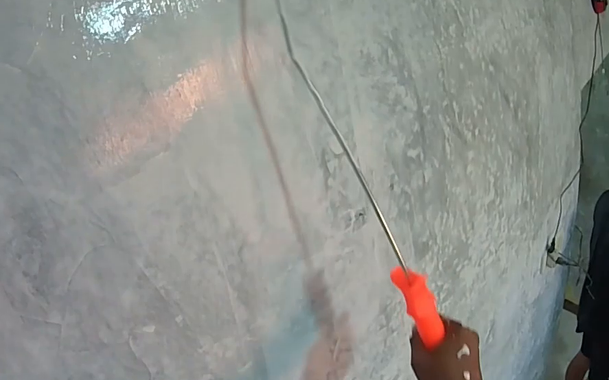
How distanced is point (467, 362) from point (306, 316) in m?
0.22

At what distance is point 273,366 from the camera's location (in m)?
0.52

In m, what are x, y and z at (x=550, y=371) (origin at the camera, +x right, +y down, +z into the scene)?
(1.344, 0.871, 1.814)

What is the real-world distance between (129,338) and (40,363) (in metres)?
0.10

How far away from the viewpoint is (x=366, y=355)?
2.166 feet

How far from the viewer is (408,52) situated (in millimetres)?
562

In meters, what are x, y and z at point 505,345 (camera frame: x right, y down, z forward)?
(0.641, 0.448, 1.150)

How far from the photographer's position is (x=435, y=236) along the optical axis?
0.70 m

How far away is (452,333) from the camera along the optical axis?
0.43 m

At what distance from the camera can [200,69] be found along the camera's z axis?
0.38 metres

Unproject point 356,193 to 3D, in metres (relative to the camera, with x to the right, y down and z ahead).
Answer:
(0.067, 0.003, 0.551)

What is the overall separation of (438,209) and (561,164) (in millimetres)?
709

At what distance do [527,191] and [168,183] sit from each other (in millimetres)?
889

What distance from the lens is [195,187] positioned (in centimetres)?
40.0

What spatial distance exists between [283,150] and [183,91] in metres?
0.13

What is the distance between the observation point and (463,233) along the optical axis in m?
0.77

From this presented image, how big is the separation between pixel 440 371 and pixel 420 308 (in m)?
0.08

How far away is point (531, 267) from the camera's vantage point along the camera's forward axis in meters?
1.12
